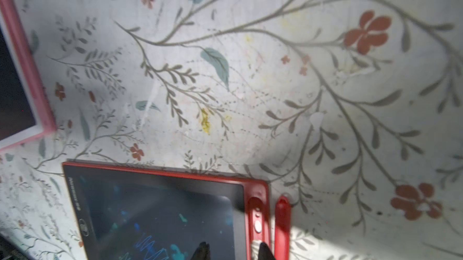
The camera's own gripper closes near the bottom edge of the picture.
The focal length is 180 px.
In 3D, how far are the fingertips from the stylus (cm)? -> Roughly 3.6 cm
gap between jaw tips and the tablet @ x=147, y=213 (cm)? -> Roughly 9.4 cm
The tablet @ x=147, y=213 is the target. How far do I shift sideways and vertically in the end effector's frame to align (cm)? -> 7.6 cm left, 2.3 cm down
